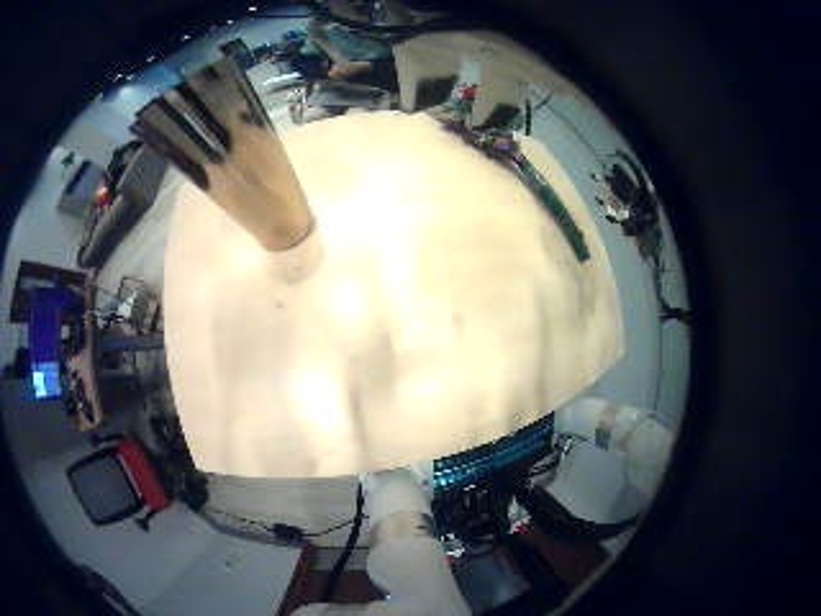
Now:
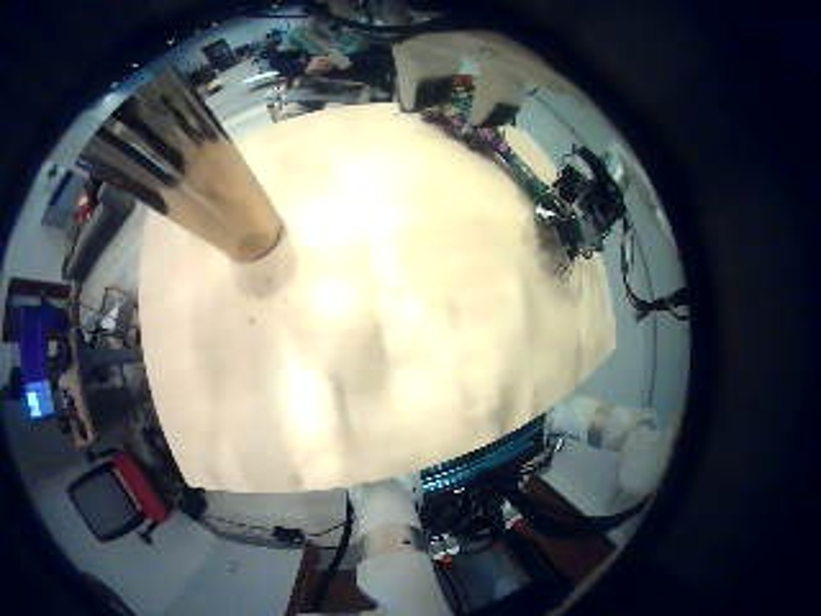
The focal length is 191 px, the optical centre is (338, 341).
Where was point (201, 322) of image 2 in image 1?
[227, 307]
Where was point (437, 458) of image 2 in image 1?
[451, 448]
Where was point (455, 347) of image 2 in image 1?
[469, 342]
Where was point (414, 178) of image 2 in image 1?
[435, 184]
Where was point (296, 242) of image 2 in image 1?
[323, 236]
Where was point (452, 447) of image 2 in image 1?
[465, 439]
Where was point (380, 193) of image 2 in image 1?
[404, 196]
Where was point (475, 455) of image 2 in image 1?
[486, 450]
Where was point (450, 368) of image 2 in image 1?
[464, 362]
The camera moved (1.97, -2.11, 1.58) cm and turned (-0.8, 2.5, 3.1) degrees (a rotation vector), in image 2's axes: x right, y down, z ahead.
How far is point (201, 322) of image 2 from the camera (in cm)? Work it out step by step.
Same point in image 1: (227, 307)
Lens distortion: too large to triangulate
Depth: about 28.2 cm
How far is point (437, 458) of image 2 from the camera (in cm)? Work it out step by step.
Same point in image 1: (451, 448)
Lens distortion: too large to triangulate
Depth: about 25.6 cm
